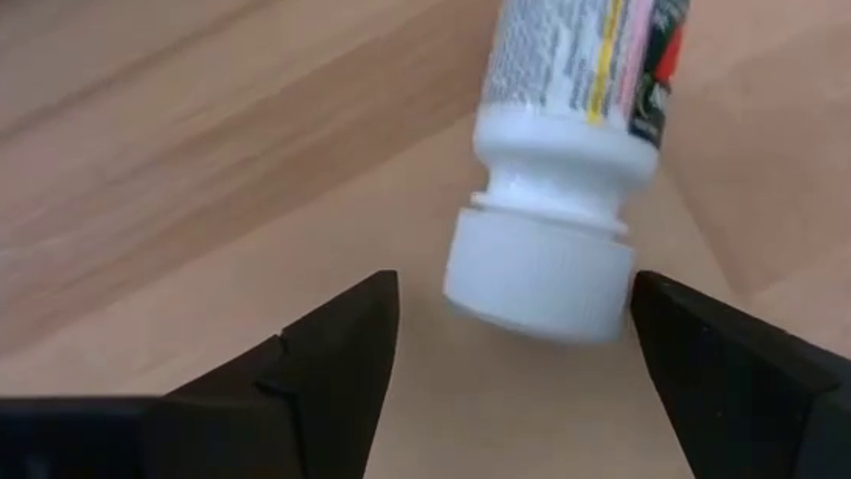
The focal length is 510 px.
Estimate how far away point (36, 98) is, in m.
0.129
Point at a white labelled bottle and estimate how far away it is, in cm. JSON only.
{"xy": [580, 92], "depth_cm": 8.0}
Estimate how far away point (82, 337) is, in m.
0.124
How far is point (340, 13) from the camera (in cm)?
12.4
